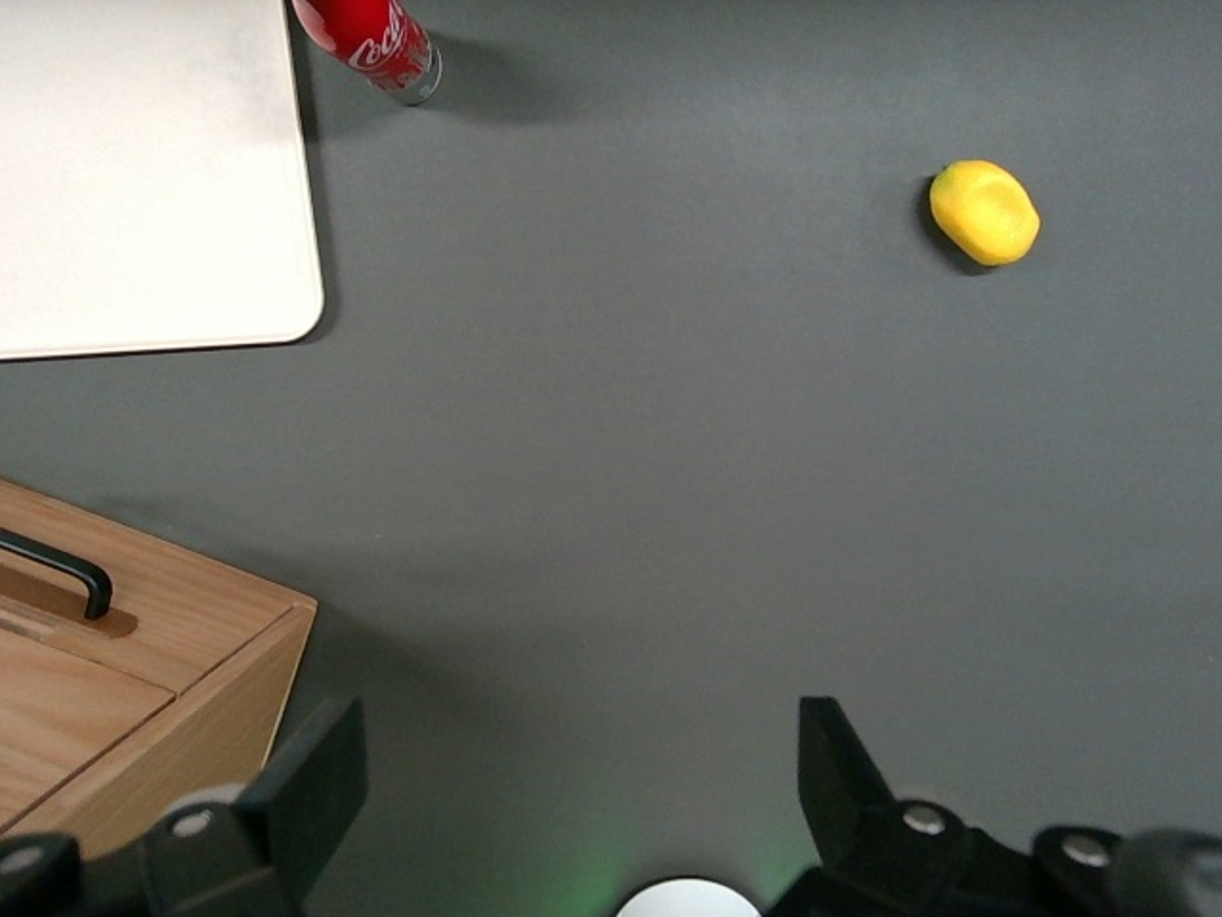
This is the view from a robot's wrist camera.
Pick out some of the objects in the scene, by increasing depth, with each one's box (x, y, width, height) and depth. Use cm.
- red soda can: [292, 0, 149, 105], 43.0 cm
- wooden drawer box: [0, 481, 317, 375], 43.5 cm
- yellow lemon: [930, 160, 111, 106], 48.9 cm
- white rectangular board: [0, 0, 323, 359], 53.9 cm

